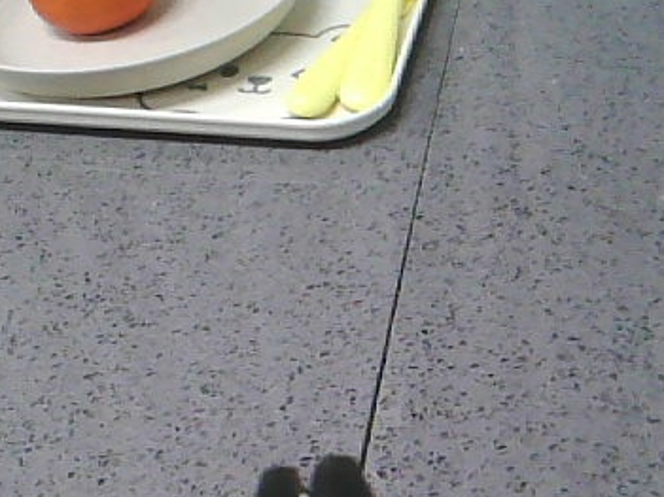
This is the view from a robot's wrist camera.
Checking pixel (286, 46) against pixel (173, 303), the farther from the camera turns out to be pixel (286, 46).
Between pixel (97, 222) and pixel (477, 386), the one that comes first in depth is pixel (477, 386).
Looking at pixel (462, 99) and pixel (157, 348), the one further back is pixel (462, 99).
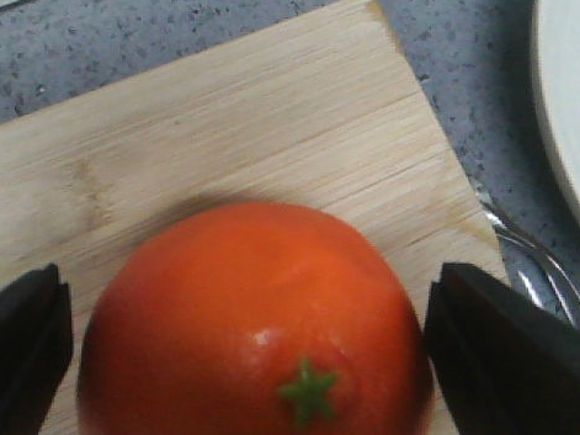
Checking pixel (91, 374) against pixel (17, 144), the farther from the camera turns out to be pixel (17, 144).
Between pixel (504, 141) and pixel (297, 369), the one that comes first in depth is pixel (297, 369).
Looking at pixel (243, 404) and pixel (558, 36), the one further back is pixel (558, 36).
